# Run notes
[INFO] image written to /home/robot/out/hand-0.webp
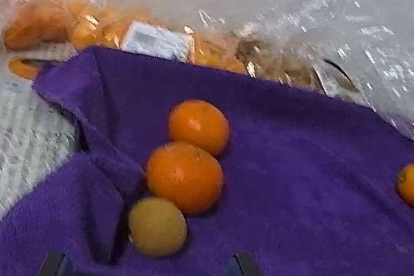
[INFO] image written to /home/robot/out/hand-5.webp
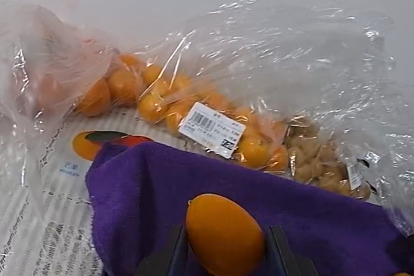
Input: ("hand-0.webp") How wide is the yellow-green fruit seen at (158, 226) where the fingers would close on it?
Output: 2.7 cm
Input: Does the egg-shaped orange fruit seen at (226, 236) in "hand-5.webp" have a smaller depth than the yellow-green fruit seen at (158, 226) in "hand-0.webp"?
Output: yes
